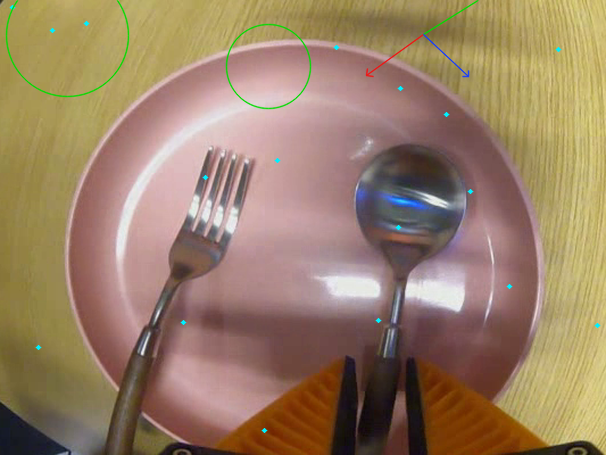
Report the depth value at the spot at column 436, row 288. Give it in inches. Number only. 6.0
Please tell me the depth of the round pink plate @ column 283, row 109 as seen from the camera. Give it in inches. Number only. 6.6
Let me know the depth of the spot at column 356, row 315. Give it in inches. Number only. 6.4
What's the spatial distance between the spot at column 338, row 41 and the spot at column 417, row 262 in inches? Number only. 5.4
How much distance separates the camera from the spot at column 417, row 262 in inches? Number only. 5.8
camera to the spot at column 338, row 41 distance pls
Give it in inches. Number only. 6.9
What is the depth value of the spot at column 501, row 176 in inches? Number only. 5.1
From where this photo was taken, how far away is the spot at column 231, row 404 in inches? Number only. 6.7
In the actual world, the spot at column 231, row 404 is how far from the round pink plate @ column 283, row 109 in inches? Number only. 6.6
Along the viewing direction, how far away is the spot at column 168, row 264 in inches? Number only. 6.9
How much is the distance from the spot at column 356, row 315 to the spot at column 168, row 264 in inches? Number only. 3.7
